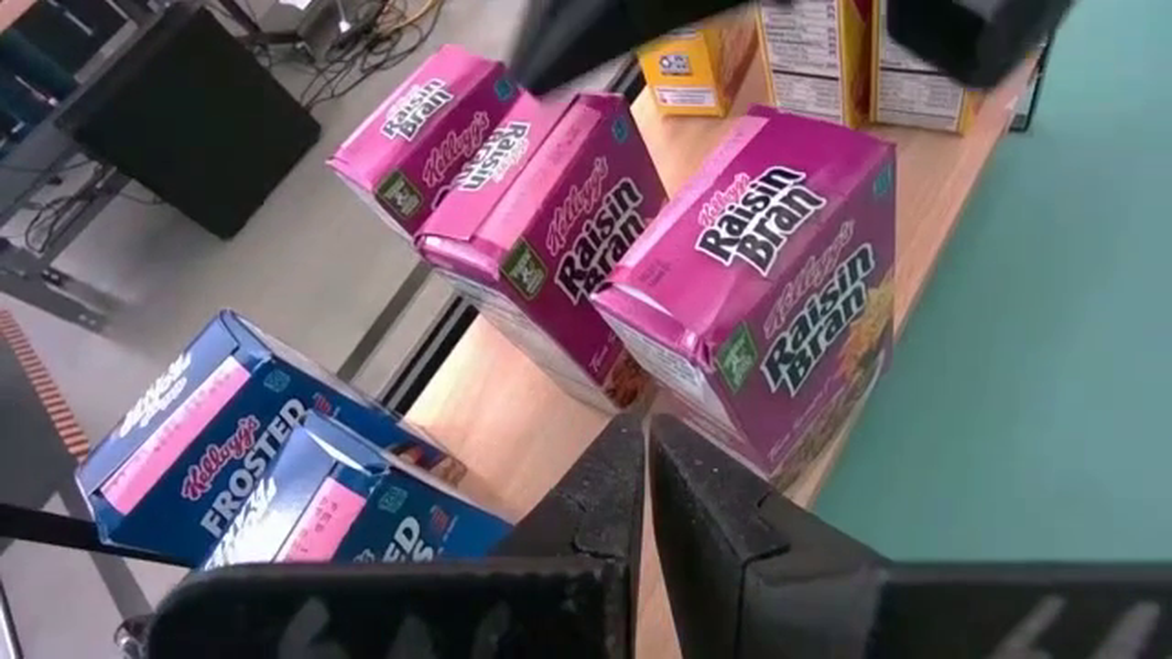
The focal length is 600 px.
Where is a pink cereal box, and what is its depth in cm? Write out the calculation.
Position in the image: (400, 158)
Edge pixels: (366, 204), (478, 57)
Apparent span = √((478 - 366)² + (204 - 57)²) = 185 px
True span ≈ 7.0 cm
Distance = focal length × true span / apparent span = 600 × 7.0 / 185 = 22.7 cm
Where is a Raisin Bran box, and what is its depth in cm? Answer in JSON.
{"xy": [742, 301], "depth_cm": 13.2}
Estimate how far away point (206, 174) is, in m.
2.108
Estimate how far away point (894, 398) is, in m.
0.268
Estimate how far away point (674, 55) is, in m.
0.304
